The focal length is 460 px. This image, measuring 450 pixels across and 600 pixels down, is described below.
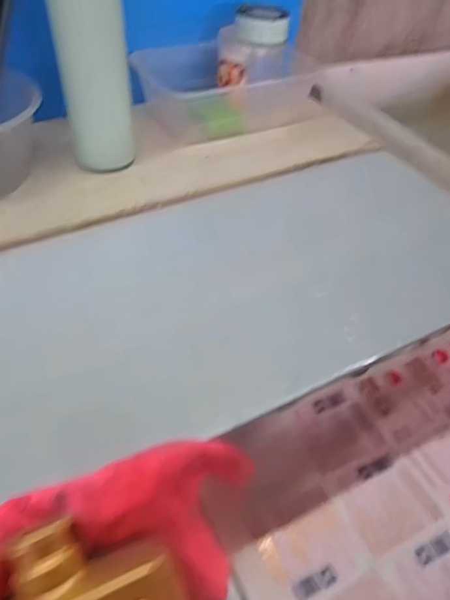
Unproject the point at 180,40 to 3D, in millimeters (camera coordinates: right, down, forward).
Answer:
(-56, -331, 590)

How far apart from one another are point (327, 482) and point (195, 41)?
1.790 ft

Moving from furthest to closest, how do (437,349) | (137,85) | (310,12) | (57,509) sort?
(310,12), (137,85), (437,349), (57,509)

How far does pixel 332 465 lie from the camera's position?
16.35 inches

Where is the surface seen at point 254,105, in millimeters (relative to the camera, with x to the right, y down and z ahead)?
(37, -244, 583)

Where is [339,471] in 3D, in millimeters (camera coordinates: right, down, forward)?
(102, 153, 413)

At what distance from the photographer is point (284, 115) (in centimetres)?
59.8

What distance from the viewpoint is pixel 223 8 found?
1.926 feet

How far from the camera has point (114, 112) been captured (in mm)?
460

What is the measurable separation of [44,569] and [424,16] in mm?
910

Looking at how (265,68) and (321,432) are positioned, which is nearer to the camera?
(321,432)

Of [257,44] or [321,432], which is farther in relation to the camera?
[257,44]

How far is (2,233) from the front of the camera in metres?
0.418

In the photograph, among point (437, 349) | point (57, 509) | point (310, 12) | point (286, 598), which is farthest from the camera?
point (310, 12)

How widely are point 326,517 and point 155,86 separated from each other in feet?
1.743

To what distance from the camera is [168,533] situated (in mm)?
251

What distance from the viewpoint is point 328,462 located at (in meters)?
0.418

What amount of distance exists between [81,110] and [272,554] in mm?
426

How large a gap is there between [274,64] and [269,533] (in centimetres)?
53.4

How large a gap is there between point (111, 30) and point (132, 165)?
0.138 metres

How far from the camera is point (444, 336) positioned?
1.718 ft

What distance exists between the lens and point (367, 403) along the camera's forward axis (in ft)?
1.518

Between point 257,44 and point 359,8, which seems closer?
point 257,44
